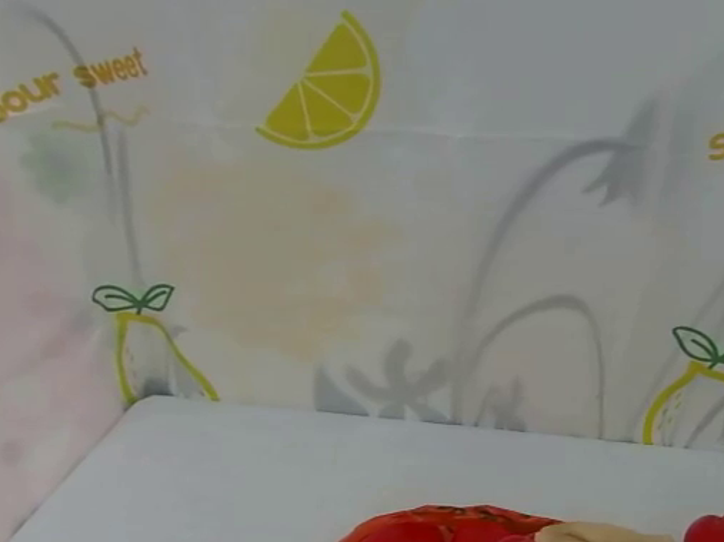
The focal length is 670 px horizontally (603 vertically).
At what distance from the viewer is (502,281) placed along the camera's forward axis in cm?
60.5

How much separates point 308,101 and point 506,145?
15.4cm

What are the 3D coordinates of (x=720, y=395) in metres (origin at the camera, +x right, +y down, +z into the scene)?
(0.344, 0.130, 0.589)

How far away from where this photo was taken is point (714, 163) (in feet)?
1.648

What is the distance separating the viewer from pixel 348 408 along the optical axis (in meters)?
0.729

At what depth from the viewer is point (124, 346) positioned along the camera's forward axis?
2.541 feet

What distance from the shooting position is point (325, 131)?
57.6cm

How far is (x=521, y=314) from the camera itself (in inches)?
24.34

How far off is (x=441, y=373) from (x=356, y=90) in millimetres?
299

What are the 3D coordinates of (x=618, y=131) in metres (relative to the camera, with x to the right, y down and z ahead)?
(0.195, -0.122, 0.509)

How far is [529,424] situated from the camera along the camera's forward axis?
26.60 inches

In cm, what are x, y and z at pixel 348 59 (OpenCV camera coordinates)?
(-0.5, -17.0, 54.2)

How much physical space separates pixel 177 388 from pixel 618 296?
486mm

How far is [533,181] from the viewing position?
0.550m

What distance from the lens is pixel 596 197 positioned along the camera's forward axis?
1.785 feet
